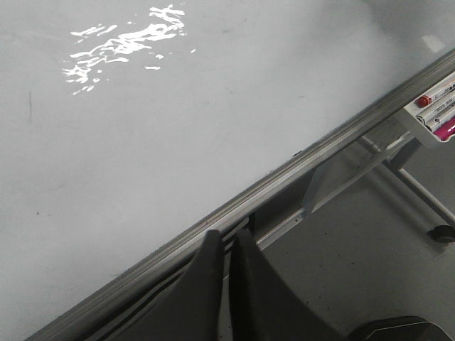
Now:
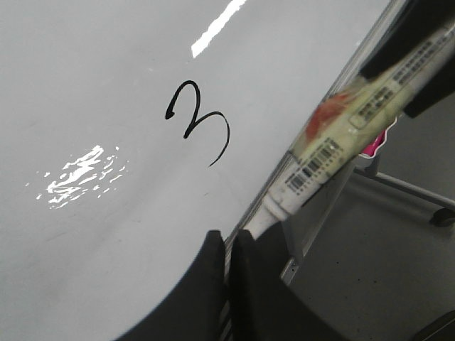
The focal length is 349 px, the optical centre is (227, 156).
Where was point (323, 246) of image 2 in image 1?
[319, 214]
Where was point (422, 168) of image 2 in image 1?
[444, 182]
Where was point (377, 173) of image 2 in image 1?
[401, 169]
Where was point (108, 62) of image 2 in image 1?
out of view
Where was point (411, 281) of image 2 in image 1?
[387, 276]
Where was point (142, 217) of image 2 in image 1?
[236, 89]
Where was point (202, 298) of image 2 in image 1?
on the gripper
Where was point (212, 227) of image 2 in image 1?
[292, 133]
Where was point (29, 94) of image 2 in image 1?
out of view
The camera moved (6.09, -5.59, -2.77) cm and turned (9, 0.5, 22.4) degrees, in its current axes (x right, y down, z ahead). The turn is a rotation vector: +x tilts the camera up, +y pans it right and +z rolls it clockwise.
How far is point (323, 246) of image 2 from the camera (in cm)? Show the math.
Match in image 1: (319, 214)
Lens distortion: small
With the camera's turn undone = (319, 214) rotated by (-9, -0.5, -22.4) degrees = (345, 230)
Shift in x = 345 − 323 = 22 px
Pixels from centre = 345 − 227 = 118 px
Depth = (focal length × move right − pixels from centre × move ahead) ÷ shift = (349 × 6.09 − 118 × (-2.77)) ÷ 22 = (2125.41 − (-326.86)) ÷ 22 = 2452.27 ÷ 22 = 111.5 cm
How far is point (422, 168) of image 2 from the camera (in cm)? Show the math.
Match in image 1: (444, 182)
Lens distortion: small
With the camera's turn undone = (444, 182) rotated by (-9, -0.5, -22.4) degrees = (445, 151)
Shift in x = 445 − 422 = 23 px
Pixels from centre = 445 − 227 = 218 px
Depth = (focal length × move right − pixels from centre × move ahead) ÷ shift = (349 × 6.09 − 218 × (-2.77)) ÷ 23 = (2125.41 − (-603.86)) ÷ 23 = 2729.27 ÷ 23 = 118.7 cm
